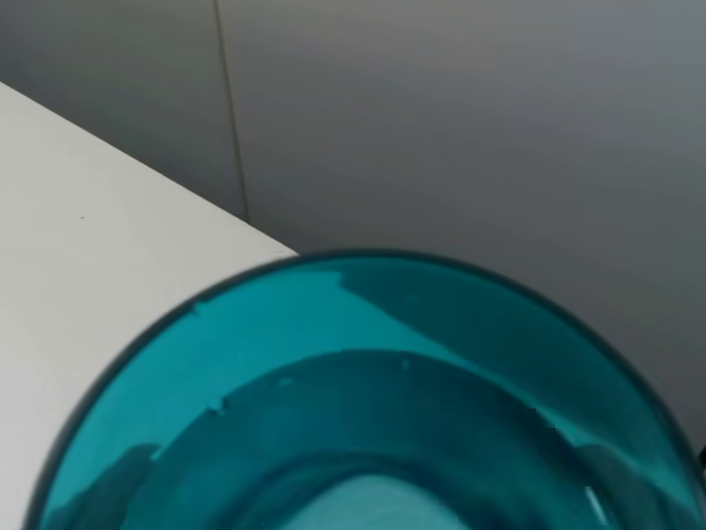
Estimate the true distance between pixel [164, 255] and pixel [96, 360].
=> 6.4 cm.
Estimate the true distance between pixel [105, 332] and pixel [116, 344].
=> 1.0 cm.
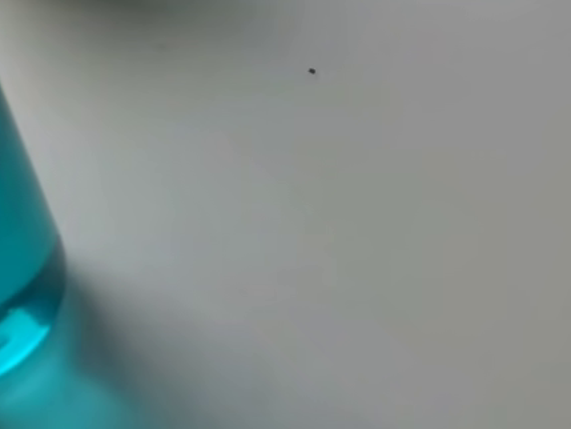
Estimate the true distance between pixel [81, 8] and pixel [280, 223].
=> 11.9 cm.
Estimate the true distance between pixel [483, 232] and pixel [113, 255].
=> 11.3 cm.
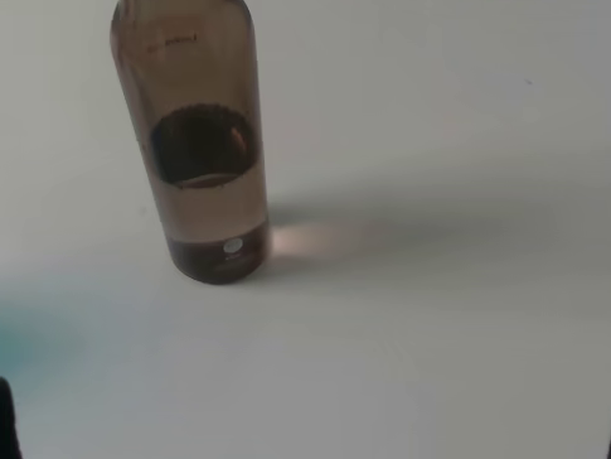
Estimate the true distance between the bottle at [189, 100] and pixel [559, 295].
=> 24.8 cm.
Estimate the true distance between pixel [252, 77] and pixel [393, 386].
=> 18.1 cm.
